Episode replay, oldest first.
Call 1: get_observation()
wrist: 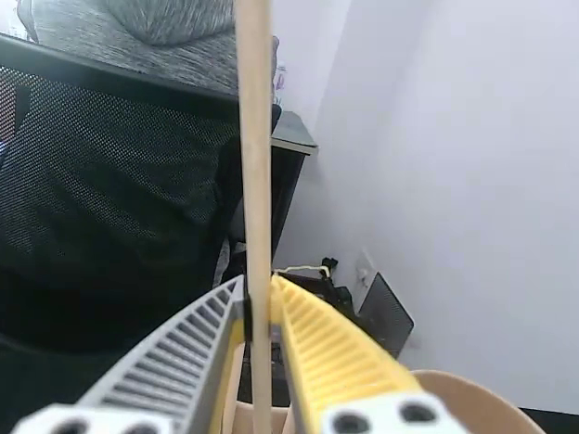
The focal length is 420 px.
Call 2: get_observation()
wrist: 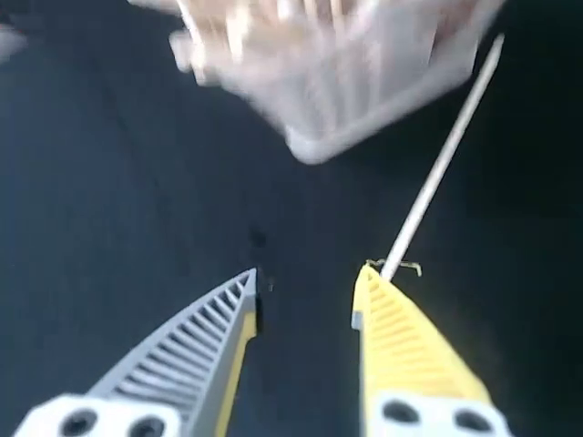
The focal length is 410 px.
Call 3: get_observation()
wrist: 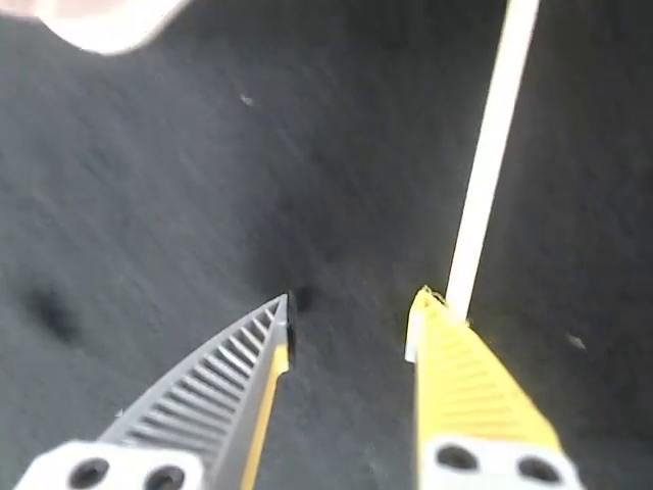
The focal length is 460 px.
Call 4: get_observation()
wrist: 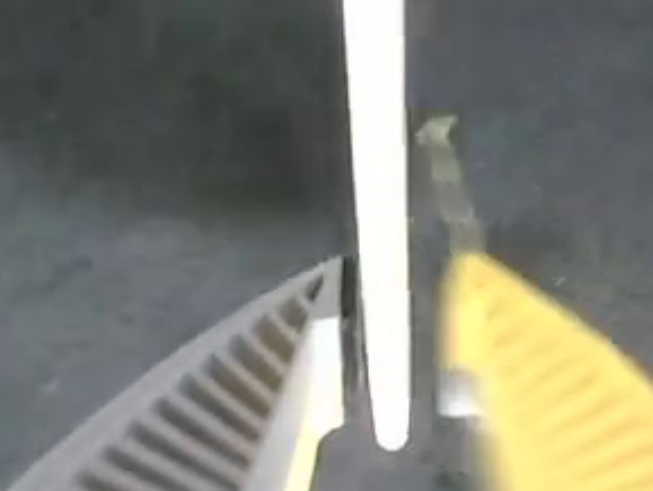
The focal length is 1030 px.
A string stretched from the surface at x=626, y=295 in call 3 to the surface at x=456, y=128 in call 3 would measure 0.06 m.
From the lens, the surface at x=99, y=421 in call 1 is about 0.07 m away.
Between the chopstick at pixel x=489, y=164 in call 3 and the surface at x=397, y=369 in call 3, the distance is 0.06 m.
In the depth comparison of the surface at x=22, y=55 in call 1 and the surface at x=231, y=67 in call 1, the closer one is the surface at x=22, y=55 in call 1.
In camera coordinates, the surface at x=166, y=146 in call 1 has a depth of 0.58 m.
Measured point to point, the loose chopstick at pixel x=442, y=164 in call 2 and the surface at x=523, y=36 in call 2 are 0.10 m apart.
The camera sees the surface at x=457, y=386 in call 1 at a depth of 0.19 m.
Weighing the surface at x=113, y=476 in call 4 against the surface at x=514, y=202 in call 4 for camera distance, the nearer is the surface at x=113, y=476 in call 4.
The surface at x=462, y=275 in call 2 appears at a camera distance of 0.28 m.
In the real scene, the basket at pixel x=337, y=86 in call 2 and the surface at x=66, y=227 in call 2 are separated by 0.26 m, point to point.
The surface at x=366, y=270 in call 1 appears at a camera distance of 1.32 m.
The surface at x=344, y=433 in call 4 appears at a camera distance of 0.16 m.
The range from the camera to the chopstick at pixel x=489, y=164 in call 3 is 0.11 m.
